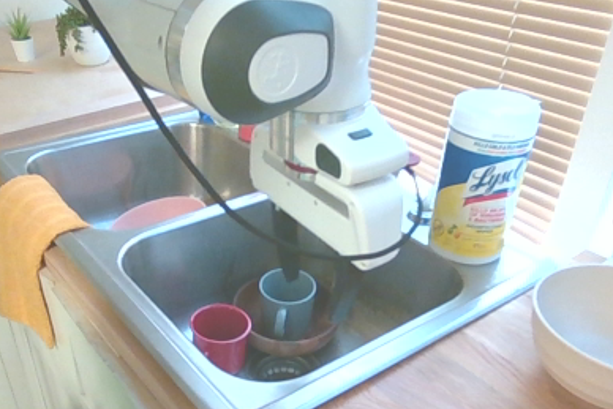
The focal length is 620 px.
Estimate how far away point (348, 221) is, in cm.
53.2
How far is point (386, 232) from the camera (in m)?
0.517
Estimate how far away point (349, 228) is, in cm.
53.3
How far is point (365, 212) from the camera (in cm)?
49.9
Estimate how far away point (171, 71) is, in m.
0.453
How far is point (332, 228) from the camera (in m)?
0.557
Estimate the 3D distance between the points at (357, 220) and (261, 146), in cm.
16.0
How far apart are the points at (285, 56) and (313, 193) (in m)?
0.163
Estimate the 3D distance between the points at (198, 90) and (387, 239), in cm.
19.8
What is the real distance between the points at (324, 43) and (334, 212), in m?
0.153
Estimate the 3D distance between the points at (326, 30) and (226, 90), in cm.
8.2
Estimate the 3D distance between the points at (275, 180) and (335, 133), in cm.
12.5
